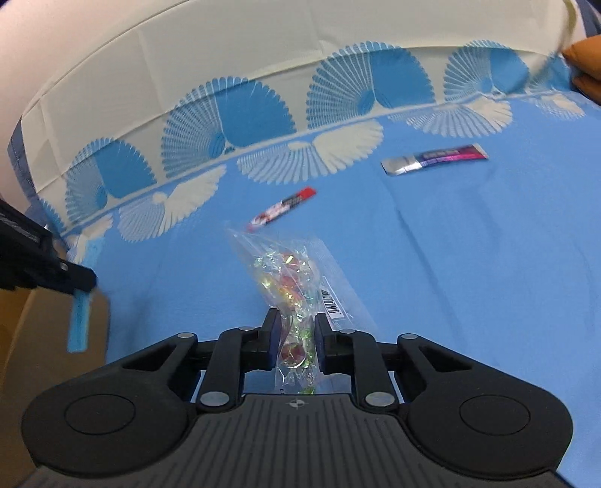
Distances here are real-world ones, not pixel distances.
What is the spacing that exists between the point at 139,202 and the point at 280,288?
1.733 ft

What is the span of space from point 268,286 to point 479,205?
0.261 m

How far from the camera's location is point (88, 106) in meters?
0.414

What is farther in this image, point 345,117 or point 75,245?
point 75,245

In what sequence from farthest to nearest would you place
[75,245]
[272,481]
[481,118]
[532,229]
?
[75,245] → [481,118] → [532,229] → [272,481]

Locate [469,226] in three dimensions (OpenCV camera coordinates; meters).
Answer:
(0.180, -0.025, 0.256)

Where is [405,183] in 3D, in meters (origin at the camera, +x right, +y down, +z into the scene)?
(0.138, -0.087, 0.335)

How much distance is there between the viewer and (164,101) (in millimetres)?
444

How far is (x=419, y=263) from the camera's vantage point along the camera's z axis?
24.7cm

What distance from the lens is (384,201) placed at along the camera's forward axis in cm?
32.1

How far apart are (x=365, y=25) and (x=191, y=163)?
44.4 centimetres

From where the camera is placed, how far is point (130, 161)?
496mm

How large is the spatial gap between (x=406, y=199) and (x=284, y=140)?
29.2 cm

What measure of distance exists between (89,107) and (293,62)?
44.1 cm

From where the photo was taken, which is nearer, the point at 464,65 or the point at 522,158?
the point at 522,158

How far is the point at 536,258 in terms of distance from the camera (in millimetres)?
200

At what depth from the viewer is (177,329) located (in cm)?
27.9

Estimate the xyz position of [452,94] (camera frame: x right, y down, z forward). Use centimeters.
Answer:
(32.8, -33.3, 46.4)

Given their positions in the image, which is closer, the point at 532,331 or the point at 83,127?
the point at 532,331

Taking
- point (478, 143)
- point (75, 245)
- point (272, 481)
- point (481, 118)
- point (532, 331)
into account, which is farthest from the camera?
point (75, 245)

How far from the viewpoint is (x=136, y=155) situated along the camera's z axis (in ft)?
1.610

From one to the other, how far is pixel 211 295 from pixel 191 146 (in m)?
0.345

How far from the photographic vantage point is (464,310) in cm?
20.0
